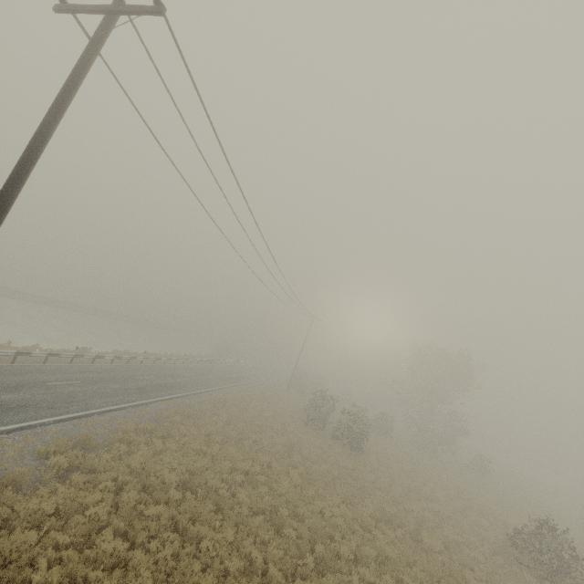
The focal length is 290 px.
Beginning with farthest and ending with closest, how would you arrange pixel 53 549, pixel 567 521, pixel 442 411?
pixel 442 411, pixel 567 521, pixel 53 549

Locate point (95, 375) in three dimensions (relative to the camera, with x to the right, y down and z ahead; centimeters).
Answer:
(-1396, 593, 2073)

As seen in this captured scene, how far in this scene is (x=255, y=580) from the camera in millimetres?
8562

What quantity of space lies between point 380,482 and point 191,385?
17853 millimetres

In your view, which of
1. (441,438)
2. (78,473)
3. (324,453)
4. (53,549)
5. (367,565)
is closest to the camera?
(53,549)

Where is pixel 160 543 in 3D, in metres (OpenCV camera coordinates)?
(-3.94, 7.52, 8.73)

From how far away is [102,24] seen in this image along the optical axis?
5.93 meters

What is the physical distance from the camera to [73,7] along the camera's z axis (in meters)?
6.15

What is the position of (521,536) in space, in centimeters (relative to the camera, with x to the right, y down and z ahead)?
(1211, 1289, 1541)

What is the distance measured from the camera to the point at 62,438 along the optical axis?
1124 cm

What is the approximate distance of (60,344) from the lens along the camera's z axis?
29188 millimetres

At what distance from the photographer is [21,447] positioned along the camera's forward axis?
35.5 feet

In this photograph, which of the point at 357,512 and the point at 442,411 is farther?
the point at 442,411

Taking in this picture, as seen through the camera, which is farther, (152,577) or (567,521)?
(567,521)

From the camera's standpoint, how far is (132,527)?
8734 mm

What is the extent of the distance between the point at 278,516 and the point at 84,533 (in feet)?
23.3

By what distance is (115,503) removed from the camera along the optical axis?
9805mm

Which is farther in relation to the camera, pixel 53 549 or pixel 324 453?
pixel 324 453

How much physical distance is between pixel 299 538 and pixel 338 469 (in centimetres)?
920
